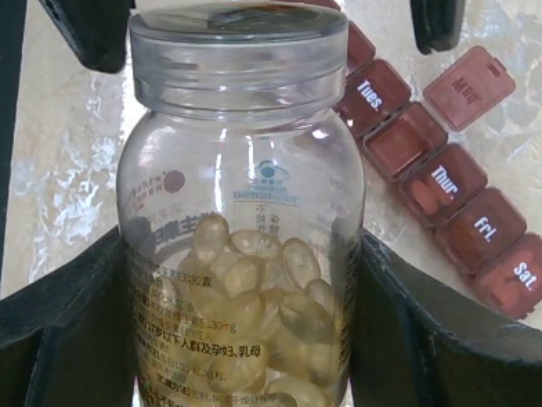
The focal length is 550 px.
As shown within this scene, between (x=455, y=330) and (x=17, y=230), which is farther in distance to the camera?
(x=17, y=230)

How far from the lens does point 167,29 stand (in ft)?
0.282

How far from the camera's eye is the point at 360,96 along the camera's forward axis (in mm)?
276

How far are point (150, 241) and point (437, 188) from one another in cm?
19.9

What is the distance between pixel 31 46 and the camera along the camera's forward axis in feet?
0.987

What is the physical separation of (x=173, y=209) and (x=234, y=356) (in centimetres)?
3.0

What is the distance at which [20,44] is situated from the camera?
0.301m

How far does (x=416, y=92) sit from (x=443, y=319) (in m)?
0.238

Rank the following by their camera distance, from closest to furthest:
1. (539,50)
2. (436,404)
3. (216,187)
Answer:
(436,404) < (216,187) < (539,50)

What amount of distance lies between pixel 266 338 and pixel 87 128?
0.225 m

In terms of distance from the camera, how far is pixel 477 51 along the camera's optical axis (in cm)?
25.3

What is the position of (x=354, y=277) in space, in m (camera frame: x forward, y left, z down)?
(0.120, -0.018, 0.016)

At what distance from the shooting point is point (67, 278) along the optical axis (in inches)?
3.85

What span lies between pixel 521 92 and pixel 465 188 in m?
0.077

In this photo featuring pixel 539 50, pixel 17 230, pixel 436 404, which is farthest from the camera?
pixel 539 50

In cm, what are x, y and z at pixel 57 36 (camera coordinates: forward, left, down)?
(30.2, 12.3, -9.6)

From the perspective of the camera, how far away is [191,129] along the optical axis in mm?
92

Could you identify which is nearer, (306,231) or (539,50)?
(306,231)

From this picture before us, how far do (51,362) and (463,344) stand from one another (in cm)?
5.3

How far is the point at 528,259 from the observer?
267 mm

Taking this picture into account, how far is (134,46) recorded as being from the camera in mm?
91

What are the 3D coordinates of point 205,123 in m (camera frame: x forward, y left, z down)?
(0.091, 0.011, -0.013)

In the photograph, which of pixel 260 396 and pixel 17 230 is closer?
pixel 260 396
